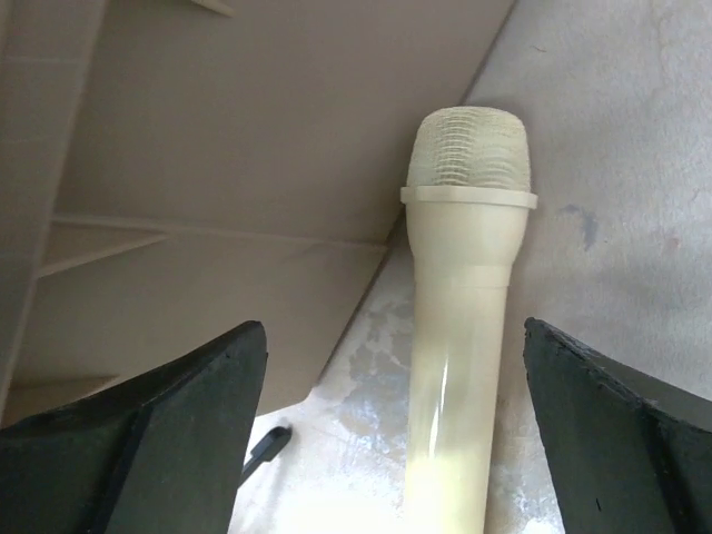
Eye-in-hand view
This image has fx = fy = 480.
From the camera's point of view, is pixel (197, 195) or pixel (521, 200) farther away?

Pixel (521, 200) is farther.

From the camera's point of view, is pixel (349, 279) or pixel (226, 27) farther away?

Pixel (349, 279) is farther.

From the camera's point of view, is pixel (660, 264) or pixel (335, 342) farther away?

Pixel (335, 342) is farther.

